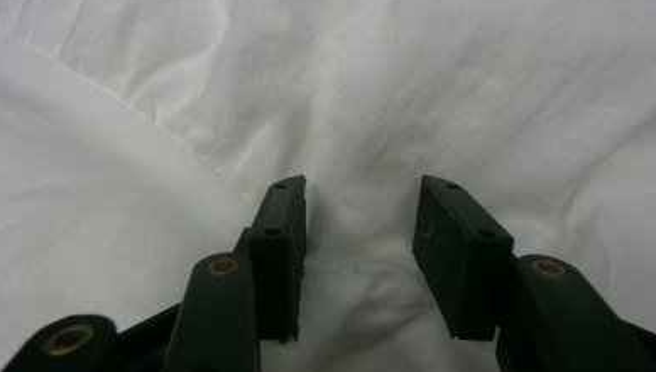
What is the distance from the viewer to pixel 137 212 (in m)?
0.154

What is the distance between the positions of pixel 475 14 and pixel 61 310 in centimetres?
18.4

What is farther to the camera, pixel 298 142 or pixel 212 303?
pixel 298 142

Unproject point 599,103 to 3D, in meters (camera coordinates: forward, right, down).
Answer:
(0.107, 0.079, -0.024)

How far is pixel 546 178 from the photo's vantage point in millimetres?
109

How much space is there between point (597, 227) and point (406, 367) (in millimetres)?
66

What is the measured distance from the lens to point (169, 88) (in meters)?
0.171

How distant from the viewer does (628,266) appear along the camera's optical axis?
0.318ft

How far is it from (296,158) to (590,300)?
10.3cm

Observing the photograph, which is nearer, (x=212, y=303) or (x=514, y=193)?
(x=212, y=303)

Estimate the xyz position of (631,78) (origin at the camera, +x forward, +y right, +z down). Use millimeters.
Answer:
(105, 87, -31)

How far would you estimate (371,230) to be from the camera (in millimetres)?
130

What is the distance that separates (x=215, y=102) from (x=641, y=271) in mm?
159

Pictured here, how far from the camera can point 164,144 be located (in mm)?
168

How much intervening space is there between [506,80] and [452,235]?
0.064 meters

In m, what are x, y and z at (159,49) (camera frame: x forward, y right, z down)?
(0.171, -0.078, -0.063)

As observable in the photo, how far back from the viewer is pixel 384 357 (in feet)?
0.351

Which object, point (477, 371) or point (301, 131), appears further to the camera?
point (301, 131)

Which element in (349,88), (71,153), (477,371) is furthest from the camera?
(71,153)

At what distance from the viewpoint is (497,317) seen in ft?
0.245

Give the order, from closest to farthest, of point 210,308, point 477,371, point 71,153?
1. point 210,308
2. point 477,371
3. point 71,153

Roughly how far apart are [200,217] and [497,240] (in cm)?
11.6

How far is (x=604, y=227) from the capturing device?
0.330 ft
